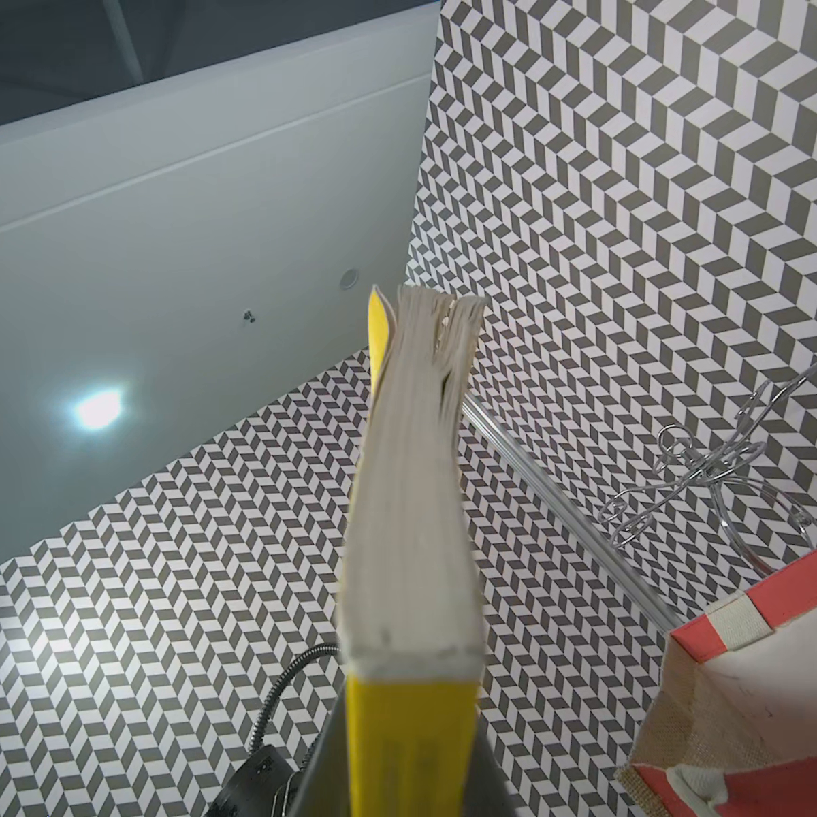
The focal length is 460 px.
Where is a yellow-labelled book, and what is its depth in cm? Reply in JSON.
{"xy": [431, 662], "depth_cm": 5.7}
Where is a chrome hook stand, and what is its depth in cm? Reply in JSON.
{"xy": [712, 469], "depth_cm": 63.1}
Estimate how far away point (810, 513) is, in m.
0.558
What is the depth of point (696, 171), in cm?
46.9
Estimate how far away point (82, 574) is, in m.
0.808
